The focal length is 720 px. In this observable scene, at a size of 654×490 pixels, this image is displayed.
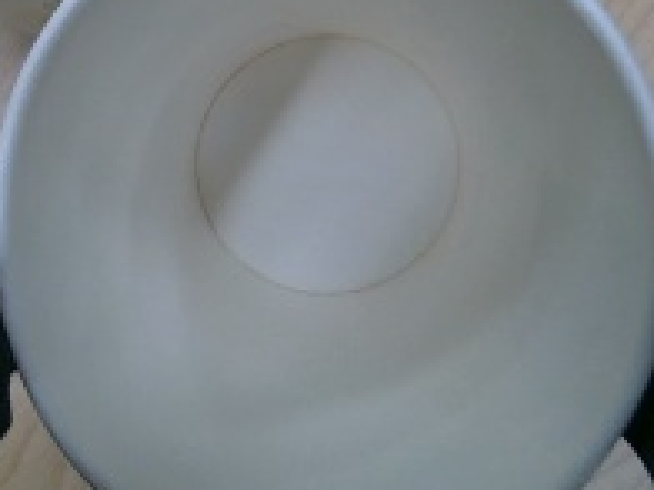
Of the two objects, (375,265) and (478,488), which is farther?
(375,265)

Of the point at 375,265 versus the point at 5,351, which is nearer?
the point at 5,351

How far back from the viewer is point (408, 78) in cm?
12.2

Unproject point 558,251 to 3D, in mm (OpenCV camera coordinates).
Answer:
(29, 1, 98)

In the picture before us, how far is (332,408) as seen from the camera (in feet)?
0.335

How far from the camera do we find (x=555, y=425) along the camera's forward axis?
0.087 m

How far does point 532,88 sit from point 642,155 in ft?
0.057

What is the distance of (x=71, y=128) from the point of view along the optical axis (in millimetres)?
84

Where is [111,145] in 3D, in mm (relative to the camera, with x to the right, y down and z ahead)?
(-29, -13, 94)

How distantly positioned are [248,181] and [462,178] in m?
0.038

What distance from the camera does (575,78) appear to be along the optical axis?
0.086 metres

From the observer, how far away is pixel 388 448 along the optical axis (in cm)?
9.5

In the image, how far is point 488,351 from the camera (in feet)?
0.328

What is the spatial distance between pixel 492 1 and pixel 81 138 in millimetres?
52

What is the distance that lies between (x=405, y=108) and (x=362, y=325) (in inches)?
1.47

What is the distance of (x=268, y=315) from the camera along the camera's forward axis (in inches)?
4.94

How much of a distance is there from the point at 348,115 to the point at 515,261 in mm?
40

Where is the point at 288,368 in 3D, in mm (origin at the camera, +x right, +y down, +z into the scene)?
(-6, 18, 110)

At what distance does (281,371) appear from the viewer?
0.358ft

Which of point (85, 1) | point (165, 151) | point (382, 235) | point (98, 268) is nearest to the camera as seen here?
point (85, 1)

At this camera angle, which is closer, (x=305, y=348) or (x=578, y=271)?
(x=578, y=271)

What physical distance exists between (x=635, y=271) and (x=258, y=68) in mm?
66

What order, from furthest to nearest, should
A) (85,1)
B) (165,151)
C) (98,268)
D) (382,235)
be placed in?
1. (382,235)
2. (165,151)
3. (98,268)
4. (85,1)
